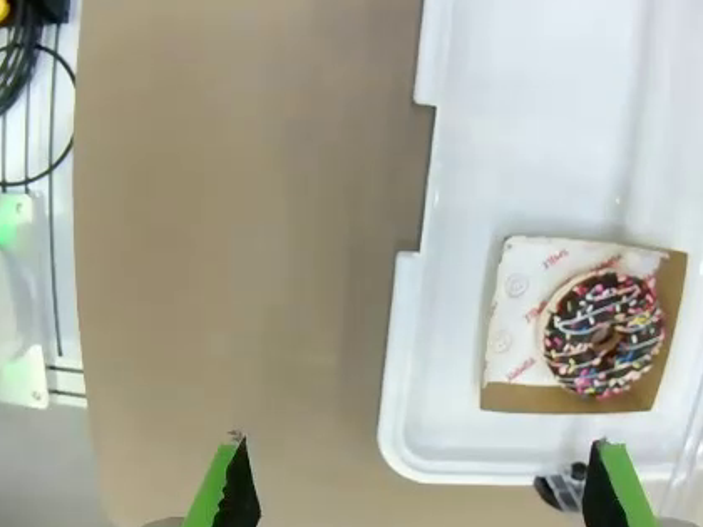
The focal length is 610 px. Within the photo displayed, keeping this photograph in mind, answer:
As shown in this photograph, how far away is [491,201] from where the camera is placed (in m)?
0.408

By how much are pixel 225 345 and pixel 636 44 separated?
0.371 m

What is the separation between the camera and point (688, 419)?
1.473 feet

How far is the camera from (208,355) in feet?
1.466

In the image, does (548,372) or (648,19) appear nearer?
(648,19)

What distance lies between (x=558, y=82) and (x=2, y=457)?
5.766 ft

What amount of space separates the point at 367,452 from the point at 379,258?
0.159 meters

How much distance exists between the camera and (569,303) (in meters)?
0.394

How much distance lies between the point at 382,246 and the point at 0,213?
1.335 feet

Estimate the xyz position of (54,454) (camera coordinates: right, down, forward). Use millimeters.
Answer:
(-839, 520, 1504)

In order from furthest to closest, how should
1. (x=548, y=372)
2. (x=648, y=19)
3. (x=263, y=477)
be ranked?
(x=263, y=477)
(x=548, y=372)
(x=648, y=19)

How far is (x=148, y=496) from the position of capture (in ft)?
1.583

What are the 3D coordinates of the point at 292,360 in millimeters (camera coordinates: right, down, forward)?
(-45, 72, 448)

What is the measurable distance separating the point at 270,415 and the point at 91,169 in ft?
0.754

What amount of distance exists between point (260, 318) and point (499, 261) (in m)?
0.177

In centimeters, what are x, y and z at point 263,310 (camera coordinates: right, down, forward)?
(-6.4, 3.4, 43.7)

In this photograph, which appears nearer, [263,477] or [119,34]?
[119,34]

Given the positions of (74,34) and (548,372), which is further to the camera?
(74,34)

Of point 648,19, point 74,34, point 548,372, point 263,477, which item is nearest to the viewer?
point 648,19

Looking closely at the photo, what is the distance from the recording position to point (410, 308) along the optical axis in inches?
16.11

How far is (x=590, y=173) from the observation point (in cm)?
40.2

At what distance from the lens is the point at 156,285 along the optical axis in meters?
0.433

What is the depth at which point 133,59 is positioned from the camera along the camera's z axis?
0.391 m
